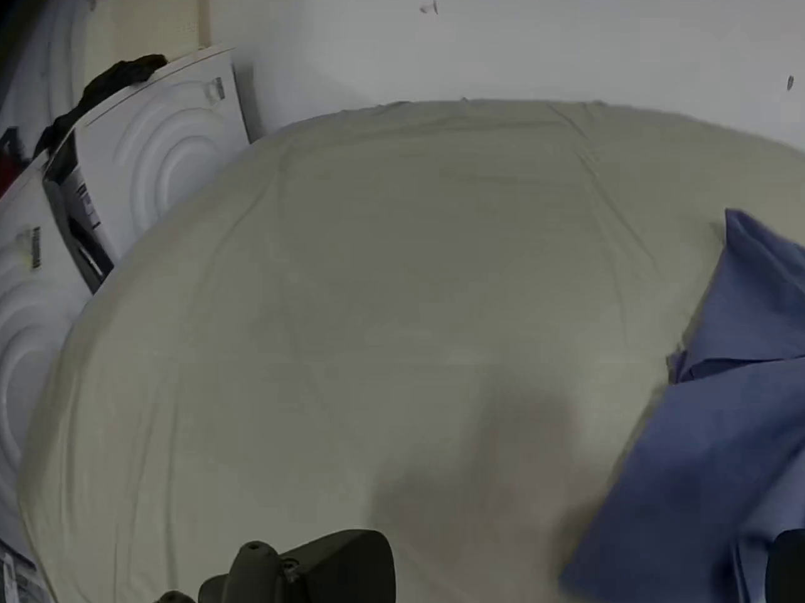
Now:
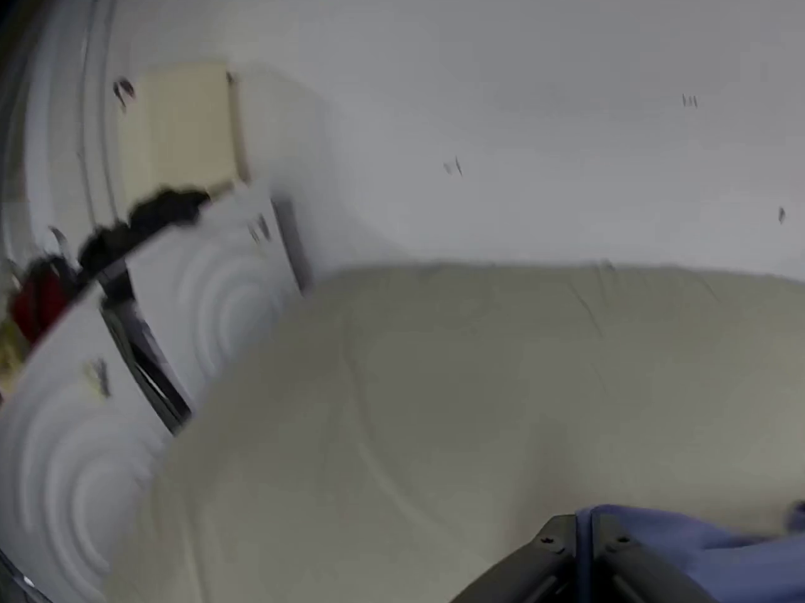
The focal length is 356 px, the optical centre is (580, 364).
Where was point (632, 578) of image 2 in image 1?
on the gripper
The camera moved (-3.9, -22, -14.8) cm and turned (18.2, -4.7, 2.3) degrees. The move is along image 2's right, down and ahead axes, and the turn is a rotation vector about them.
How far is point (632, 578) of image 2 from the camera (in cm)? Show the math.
In image 1: it moves with the camera, so can't triangulate
Estimated depth ≈ 7.4 cm
